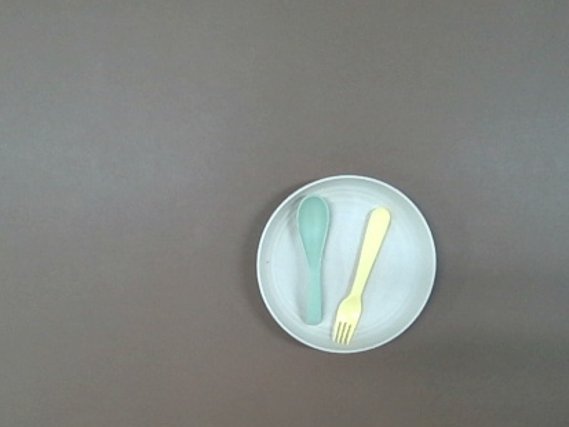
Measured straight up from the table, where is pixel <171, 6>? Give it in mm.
0 mm
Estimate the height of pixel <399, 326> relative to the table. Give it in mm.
15 mm
